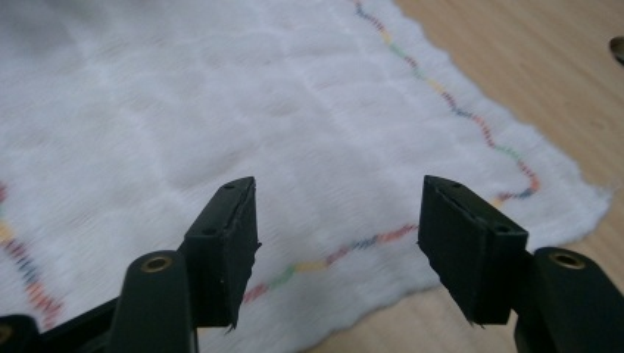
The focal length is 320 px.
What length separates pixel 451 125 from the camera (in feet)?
0.65

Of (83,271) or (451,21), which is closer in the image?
(83,271)

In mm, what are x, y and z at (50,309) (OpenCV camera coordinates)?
(-98, 50, 119)

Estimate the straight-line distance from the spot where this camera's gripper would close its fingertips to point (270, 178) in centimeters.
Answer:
5.8

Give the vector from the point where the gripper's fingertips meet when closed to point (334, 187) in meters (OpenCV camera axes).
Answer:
(0.003, -0.001, 0.053)

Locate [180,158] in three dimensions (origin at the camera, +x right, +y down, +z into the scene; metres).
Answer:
(-0.066, -0.009, 0.161)

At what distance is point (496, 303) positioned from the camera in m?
0.07

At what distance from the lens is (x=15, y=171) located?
0.478 ft

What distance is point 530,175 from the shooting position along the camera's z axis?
188 mm

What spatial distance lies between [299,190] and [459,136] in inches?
4.18

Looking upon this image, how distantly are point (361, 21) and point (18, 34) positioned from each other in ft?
0.69

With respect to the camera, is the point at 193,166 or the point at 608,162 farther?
the point at 608,162

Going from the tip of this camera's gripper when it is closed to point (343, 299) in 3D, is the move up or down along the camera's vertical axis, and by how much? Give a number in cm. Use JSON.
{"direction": "down", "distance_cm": 4.8}

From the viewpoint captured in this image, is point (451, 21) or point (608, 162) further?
point (451, 21)

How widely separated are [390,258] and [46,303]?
0.14m

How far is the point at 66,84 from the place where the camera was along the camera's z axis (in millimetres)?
171

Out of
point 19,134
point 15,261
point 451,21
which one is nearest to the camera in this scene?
point 15,261

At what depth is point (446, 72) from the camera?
0.715ft

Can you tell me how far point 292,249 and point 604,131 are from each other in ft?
0.74

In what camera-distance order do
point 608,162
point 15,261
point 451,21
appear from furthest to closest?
point 451,21
point 608,162
point 15,261

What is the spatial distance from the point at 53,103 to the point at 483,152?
23.9cm

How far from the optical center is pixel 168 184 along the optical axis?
15.4 centimetres

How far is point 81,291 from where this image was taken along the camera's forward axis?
0.397 ft

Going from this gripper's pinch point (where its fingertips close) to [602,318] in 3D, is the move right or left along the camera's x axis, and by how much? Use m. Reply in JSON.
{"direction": "right", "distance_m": 0.039}

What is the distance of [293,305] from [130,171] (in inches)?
3.95

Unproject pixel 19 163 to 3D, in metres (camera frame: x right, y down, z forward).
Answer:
(-0.135, -0.006, 0.147)

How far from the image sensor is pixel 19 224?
0.14m
